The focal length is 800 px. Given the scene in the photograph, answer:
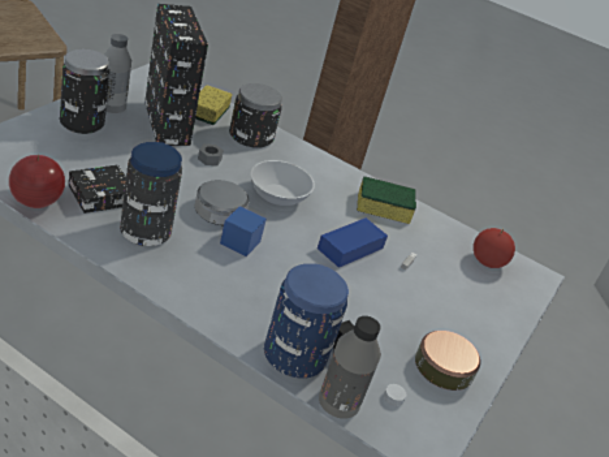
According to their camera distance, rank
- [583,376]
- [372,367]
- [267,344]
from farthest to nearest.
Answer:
[583,376] > [267,344] > [372,367]

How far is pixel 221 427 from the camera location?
2136 mm

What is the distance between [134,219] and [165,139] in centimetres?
29.2

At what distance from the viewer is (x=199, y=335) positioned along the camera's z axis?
1.075 metres

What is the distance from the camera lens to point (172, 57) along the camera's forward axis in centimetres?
130.7

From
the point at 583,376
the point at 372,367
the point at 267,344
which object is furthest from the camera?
the point at 583,376

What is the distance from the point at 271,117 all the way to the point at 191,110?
14.9 cm

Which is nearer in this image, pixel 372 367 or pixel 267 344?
pixel 372 367

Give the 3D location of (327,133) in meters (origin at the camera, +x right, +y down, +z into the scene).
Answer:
(0.071, -0.296, 2.475)

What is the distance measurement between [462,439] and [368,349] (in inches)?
7.59

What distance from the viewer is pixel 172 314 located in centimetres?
108.9

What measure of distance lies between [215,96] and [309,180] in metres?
0.294

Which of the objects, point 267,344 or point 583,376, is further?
point 583,376

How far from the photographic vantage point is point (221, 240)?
1225 mm

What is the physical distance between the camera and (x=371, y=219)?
1379 mm

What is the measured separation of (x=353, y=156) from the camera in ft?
9.057

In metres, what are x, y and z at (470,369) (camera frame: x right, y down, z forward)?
(0.223, 0.188, 1.091)

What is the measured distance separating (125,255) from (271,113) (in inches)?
16.61

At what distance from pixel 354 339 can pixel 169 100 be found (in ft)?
1.987

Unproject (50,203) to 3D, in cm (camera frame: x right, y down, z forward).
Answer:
(-38.2, -3.7, 118.2)

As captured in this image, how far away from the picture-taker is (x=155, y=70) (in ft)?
4.643

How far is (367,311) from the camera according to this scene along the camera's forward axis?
1.187 meters
